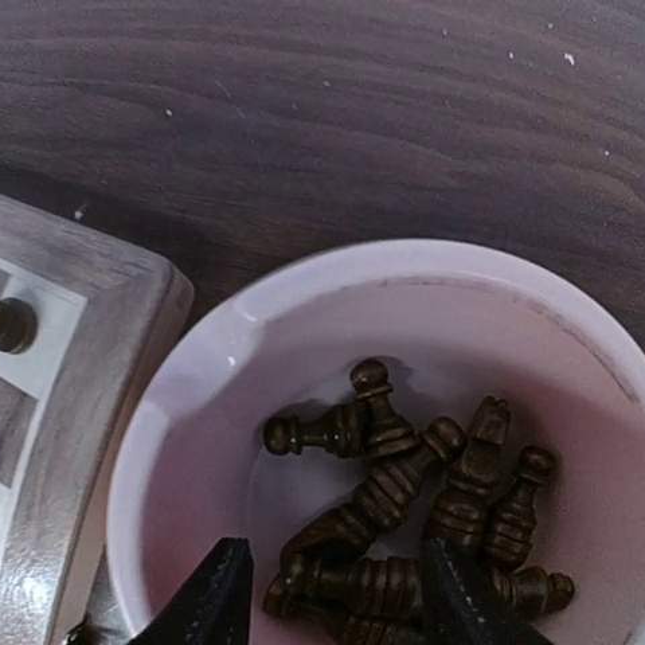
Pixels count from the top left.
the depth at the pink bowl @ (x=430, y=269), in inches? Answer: 3.7
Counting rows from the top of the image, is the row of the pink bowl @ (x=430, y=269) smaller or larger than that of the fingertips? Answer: smaller
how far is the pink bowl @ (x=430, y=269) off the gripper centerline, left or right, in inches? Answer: right 0.8
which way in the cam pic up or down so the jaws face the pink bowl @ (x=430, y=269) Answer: up
